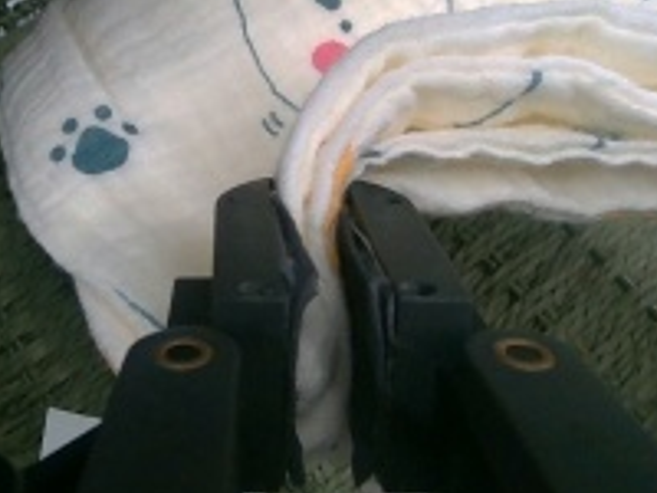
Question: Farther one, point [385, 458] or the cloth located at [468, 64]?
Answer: The cloth located at [468, 64] is farther.

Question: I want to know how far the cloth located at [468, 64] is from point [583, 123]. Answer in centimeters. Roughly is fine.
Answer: Best guess: 2 cm.

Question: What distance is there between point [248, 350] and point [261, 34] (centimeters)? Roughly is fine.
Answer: I'd say 8 cm.

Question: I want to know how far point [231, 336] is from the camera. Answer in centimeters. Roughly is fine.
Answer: Roughly 8 cm.

